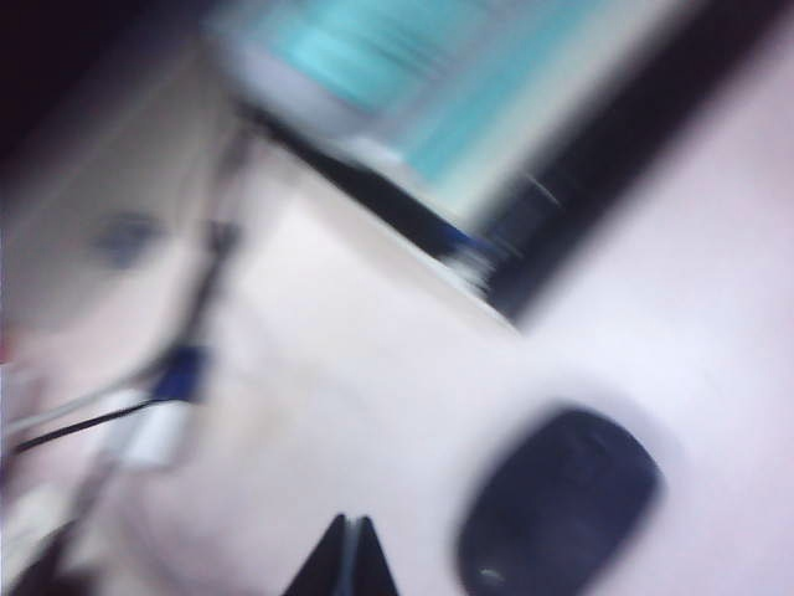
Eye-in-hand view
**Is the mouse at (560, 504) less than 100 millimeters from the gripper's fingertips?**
no

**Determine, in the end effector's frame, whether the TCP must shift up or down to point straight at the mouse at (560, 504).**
down

